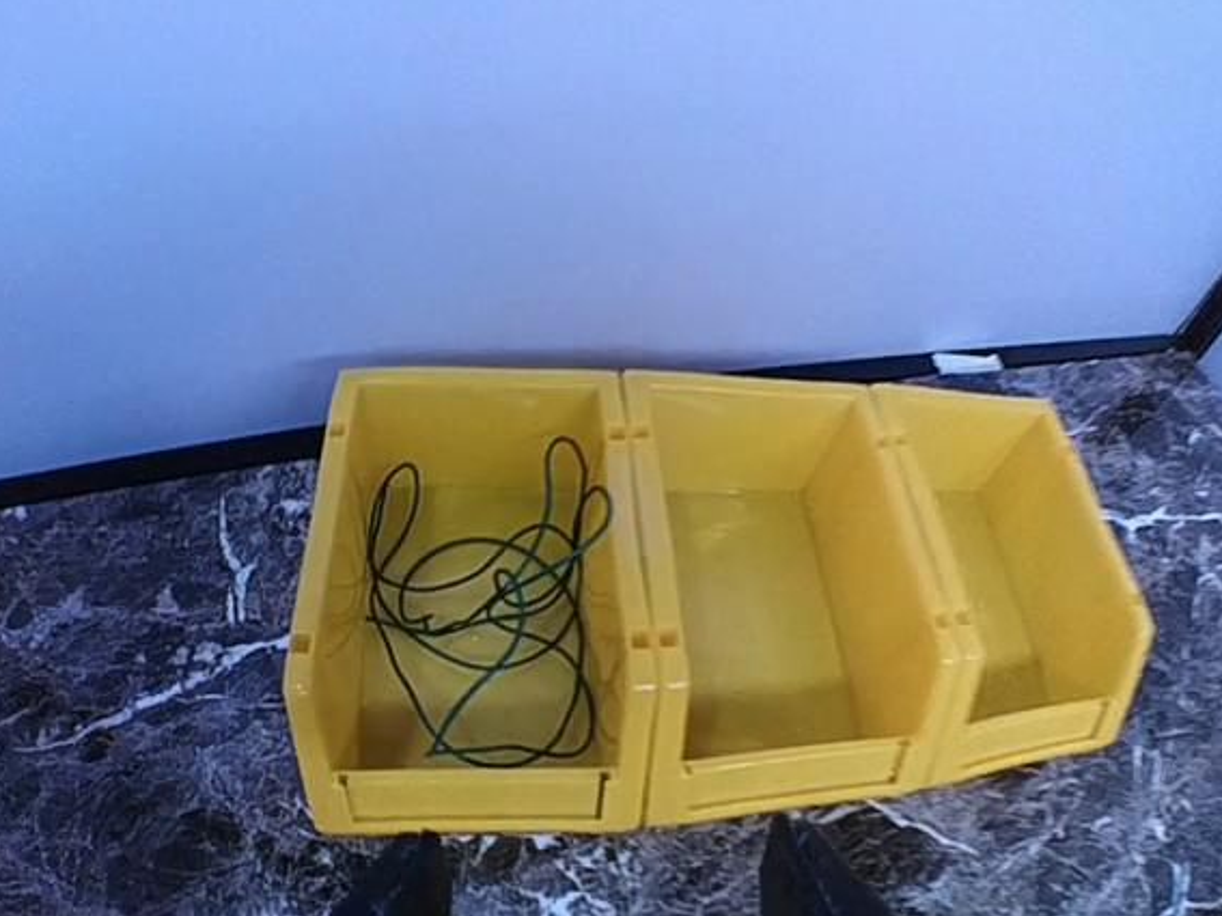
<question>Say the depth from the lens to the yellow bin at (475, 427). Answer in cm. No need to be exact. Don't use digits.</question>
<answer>thirty-two centimetres</answer>
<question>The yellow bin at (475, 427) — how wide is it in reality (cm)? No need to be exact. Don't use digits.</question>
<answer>twelve centimetres</answer>
